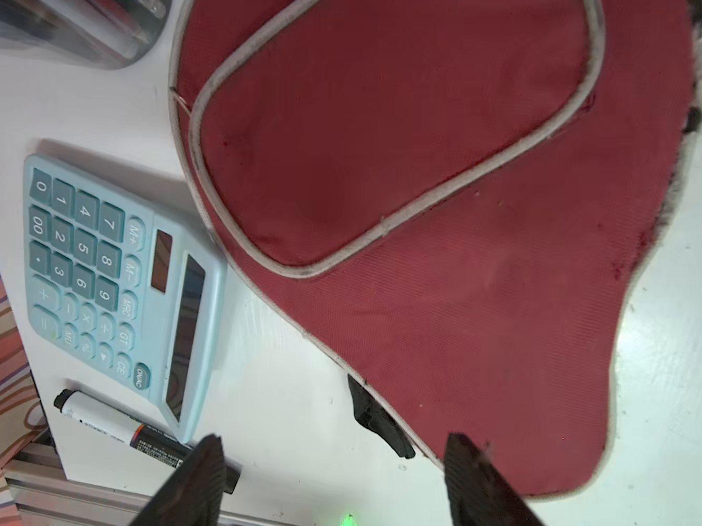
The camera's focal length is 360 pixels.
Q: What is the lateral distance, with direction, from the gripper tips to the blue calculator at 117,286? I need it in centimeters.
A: From here, 12.4 centimeters to the left.
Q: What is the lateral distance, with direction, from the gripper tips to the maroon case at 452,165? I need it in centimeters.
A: From here, 5.6 centimeters to the right.
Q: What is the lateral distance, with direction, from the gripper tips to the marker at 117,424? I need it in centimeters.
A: From here, 15.9 centimeters to the left.
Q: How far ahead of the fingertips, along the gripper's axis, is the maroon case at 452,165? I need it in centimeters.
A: Something like 10.0 centimeters.
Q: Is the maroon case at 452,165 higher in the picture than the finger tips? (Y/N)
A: Y.
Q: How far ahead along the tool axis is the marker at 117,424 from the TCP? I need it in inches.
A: 4.8 inches.
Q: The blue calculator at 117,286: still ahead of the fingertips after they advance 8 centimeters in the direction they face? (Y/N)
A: Y.
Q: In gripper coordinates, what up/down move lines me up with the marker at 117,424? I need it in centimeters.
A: The gripper should go 13.5 centimeters down.
